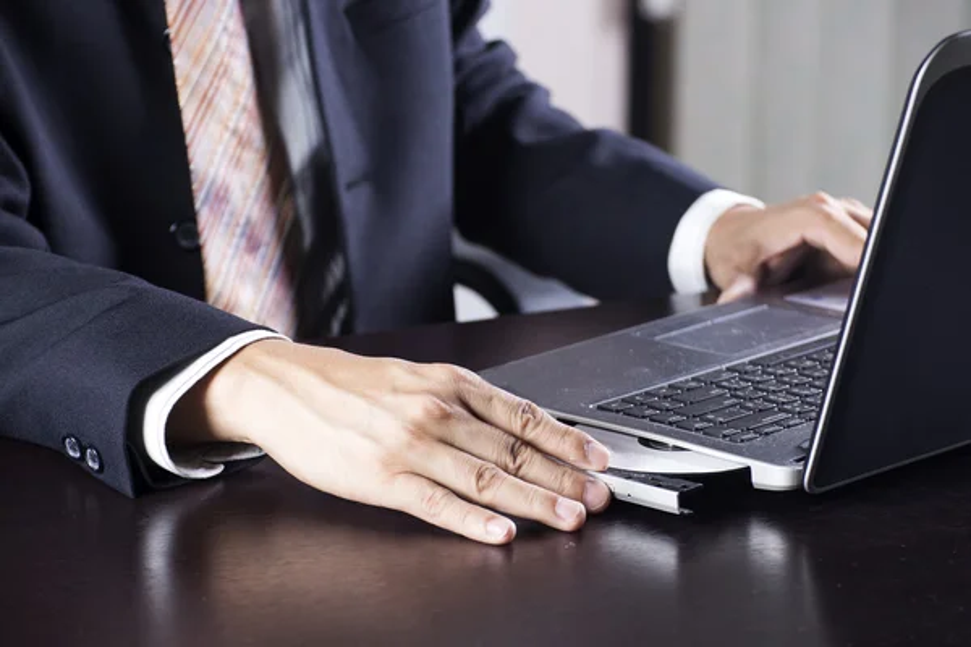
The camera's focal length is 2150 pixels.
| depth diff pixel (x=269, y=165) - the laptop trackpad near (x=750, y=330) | 0.3 m |
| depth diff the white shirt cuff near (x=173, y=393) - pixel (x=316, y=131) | -0.6 m |
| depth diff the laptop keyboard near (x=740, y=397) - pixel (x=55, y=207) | -0.4 m |
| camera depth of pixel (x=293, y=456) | 1.2 m |
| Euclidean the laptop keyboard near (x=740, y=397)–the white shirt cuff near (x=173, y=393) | 0.3 m |
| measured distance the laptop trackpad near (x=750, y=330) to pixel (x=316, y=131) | 0.5 m |
